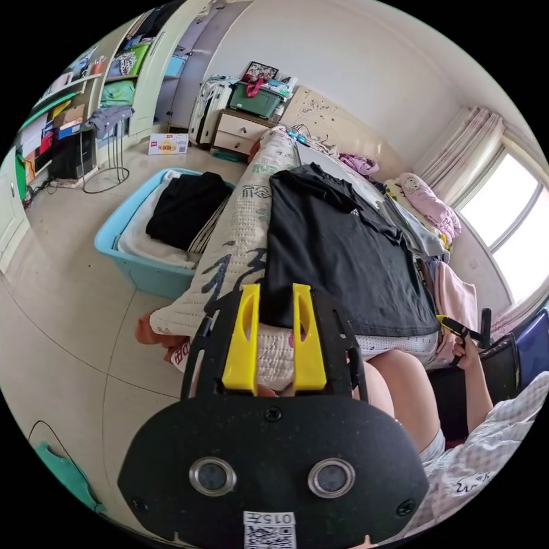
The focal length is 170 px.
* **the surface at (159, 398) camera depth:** 39.1 cm
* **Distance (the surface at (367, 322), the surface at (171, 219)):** 57.4 cm
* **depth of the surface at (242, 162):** 155.7 cm
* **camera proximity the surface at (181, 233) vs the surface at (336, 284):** The surface at (336, 284)
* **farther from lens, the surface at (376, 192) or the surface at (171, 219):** The surface at (376, 192)
